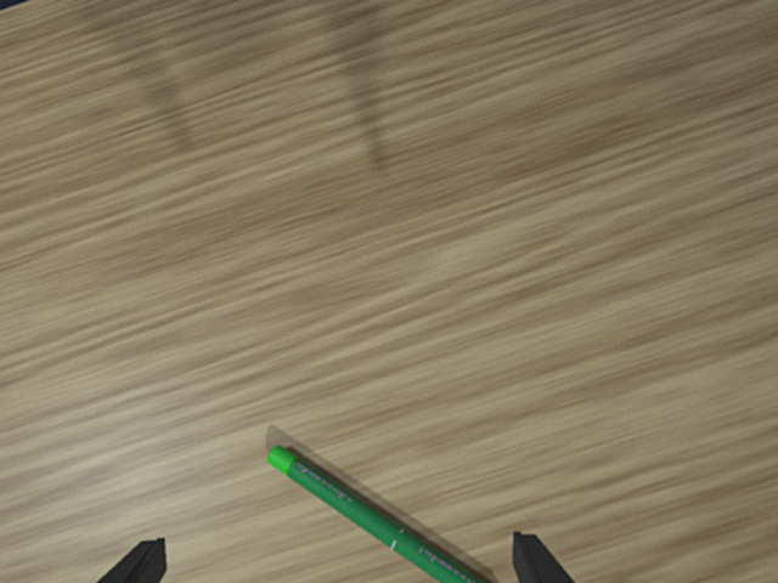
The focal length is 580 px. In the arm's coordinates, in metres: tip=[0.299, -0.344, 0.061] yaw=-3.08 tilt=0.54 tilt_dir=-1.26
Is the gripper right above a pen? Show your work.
Pen: at (368, 519)
Going straight down, the gripper lands at: (401, 535)
Gap right in the picture: about -0.013 m
Gap up in the picture: about 0.006 m
Picture right, in the arm's axes = (cos(yaw), sin(yaw)) = (cos(-3.08), sin(-3.08)) = (-0.998, -0.062)
Picture up, in the arm's axes = (-sin(yaw), cos(yaw)) = (0.062, -0.998)
Move = gap right * picture right + gap up * picture up = -0.013 * (-0.998, -0.062) + 0.006 * (0.062, -0.998) = (0.013, -0.005) m
New position = tip + move = (0.299, -0.344) + (0.013, -0.005) = (0.312, -0.349) m
Length of the move = sqrt(0.013^2 + (-0.005)^2) = 0.014 m
Lined up (within 0.02 m)? 0.014 < 0.02, so yes
